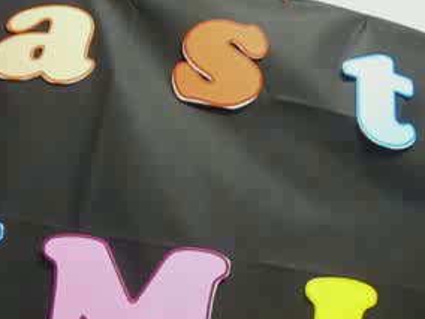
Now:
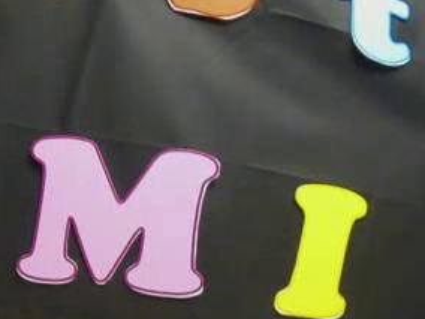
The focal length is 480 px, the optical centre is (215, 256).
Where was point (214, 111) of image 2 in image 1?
[222, 206]
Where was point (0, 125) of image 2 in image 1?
[11, 221]
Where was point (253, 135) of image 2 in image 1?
[262, 229]
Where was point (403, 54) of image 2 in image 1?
[408, 136]
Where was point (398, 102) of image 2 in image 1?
[405, 186]
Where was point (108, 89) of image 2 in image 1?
[117, 184]
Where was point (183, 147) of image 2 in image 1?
[193, 245]
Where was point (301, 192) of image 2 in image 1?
[311, 286]
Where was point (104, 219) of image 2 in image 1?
[116, 318]
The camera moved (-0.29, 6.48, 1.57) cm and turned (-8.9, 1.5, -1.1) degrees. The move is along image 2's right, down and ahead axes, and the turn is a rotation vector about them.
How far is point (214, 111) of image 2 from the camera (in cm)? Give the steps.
Match in image 1: (222, 206)
Lens distortion: too large to triangulate
Depth by eye ≈ 90.6 cm
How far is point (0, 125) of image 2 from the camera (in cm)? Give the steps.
Match in image 1: (11, 221)
Lens distortion: too large to triangulate
Depth by eye ≈ 81.8 cm
